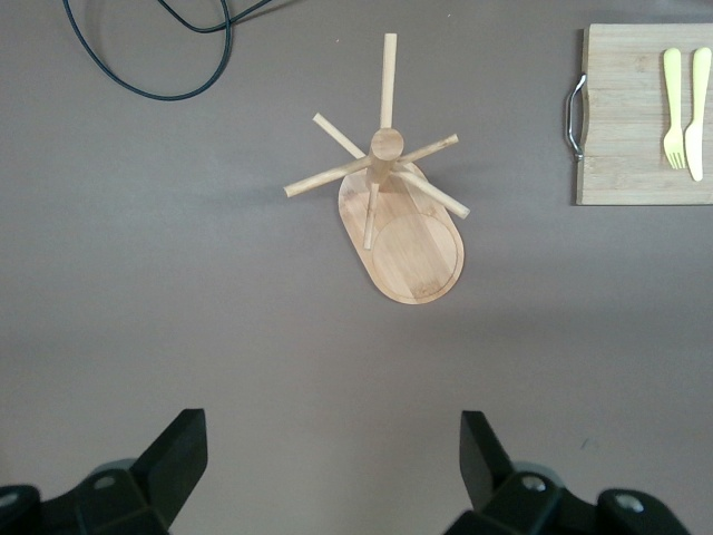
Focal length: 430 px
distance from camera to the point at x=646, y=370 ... 64cm
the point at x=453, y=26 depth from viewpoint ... 59cm
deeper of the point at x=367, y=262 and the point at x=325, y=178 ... the point at x=367, y=262
